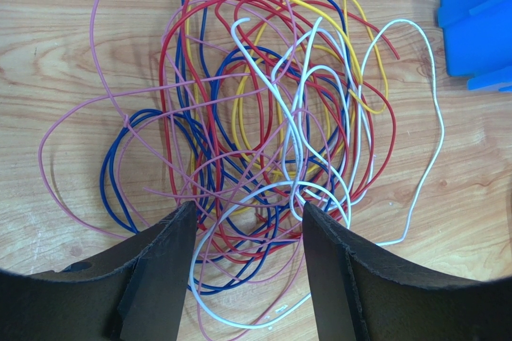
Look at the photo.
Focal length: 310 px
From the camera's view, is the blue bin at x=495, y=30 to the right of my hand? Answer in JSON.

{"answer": true}

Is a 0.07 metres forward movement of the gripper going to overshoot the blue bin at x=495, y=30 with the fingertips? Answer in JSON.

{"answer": false}

